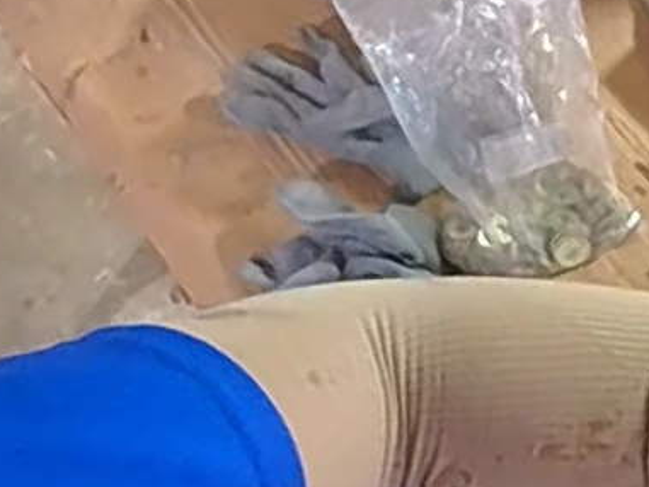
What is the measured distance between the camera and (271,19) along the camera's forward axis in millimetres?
765

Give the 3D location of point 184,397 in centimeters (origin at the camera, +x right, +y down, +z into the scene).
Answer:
(-3.3, 3.8, 27.7)

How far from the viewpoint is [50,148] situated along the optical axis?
70.53 inches

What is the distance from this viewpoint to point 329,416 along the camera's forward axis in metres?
0.301

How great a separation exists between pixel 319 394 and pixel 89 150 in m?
0.522

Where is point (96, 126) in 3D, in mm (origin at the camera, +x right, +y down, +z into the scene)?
(-153, -82, 782)

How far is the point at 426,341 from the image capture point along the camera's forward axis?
12.29 inches

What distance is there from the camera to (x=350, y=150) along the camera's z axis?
27.87 inches

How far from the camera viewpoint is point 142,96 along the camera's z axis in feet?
2.543

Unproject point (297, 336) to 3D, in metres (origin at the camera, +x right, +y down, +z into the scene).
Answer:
(-0.006, 0.026, 0.308)

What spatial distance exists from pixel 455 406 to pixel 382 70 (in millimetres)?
385

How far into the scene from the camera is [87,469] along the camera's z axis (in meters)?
0.255

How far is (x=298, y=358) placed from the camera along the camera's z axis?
30.1 cm

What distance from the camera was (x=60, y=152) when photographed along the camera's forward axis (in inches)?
70.14
